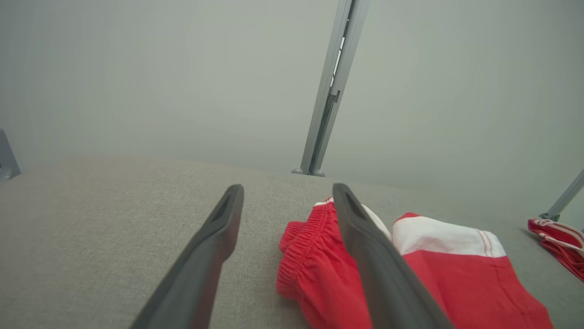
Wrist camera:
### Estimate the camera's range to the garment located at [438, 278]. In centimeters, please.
17.8 centimeters

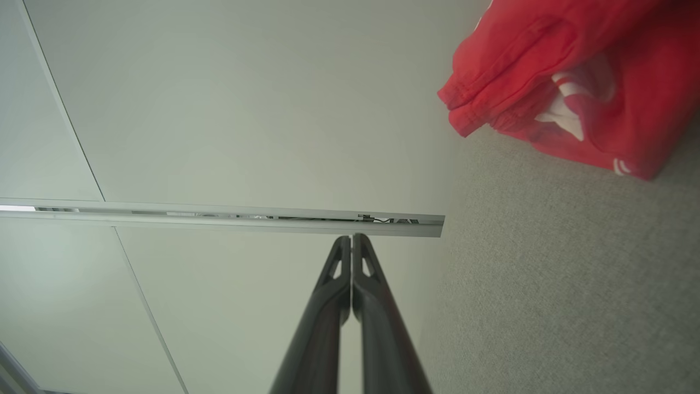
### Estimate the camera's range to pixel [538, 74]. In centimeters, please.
16.0 centimeters

